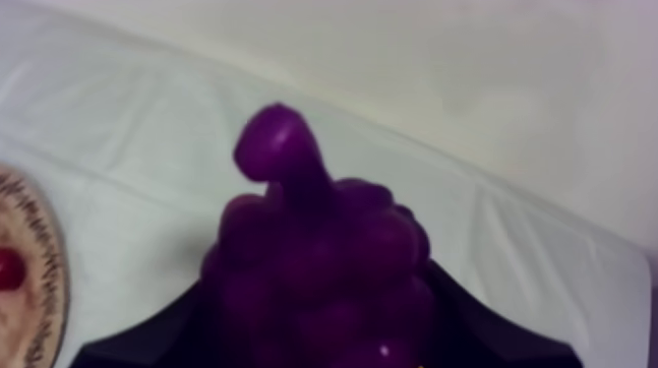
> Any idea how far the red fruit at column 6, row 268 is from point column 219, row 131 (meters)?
approximately 0.297 m
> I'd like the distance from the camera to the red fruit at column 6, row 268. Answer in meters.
approximately 0.309 m
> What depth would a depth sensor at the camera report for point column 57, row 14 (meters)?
approximately 0.454 m
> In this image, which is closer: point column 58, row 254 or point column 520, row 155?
point column 58, row 254
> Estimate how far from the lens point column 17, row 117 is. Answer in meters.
approximately 0.392 m
